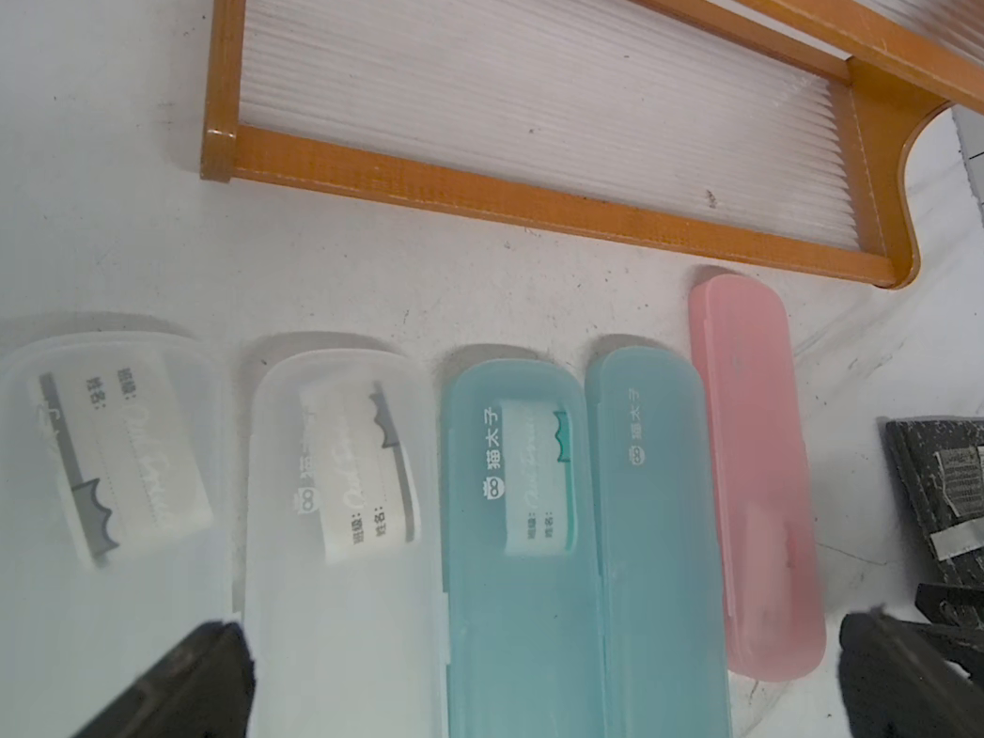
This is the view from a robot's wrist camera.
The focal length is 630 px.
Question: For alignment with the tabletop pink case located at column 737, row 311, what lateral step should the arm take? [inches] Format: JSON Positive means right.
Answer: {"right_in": 5.7}

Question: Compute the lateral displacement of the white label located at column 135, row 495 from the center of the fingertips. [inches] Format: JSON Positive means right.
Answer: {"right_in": -5.5}

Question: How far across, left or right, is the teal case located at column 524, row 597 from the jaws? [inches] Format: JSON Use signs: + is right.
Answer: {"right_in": 0.1}

